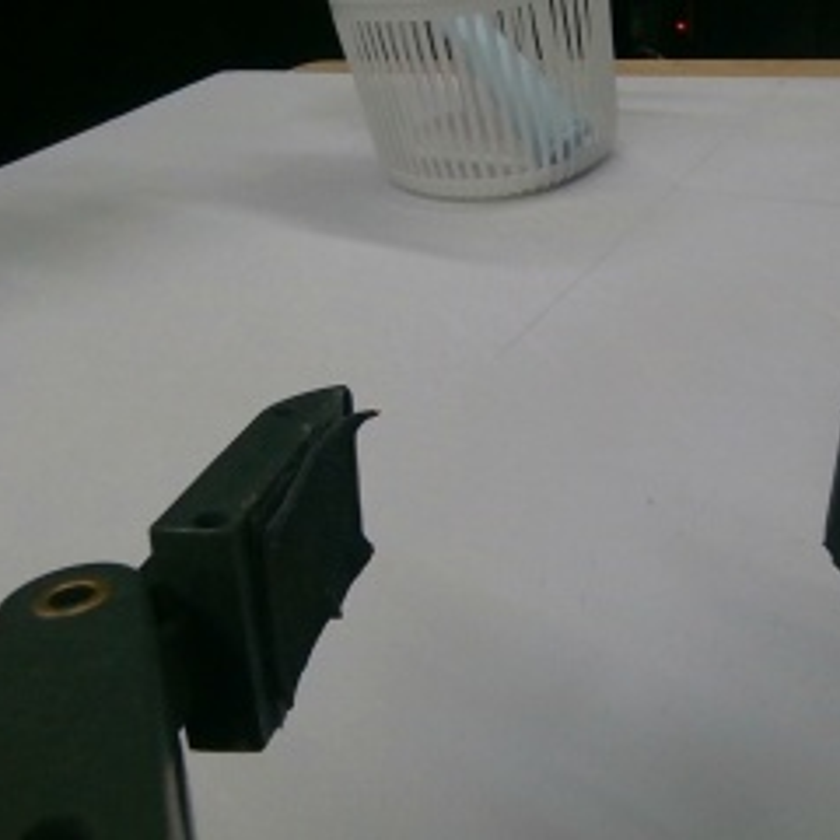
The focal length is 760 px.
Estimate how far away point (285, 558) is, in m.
0.076
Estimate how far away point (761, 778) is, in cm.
13.7
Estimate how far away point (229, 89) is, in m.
0.619
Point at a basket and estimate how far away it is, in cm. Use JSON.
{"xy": [488, 89], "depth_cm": 31.5}
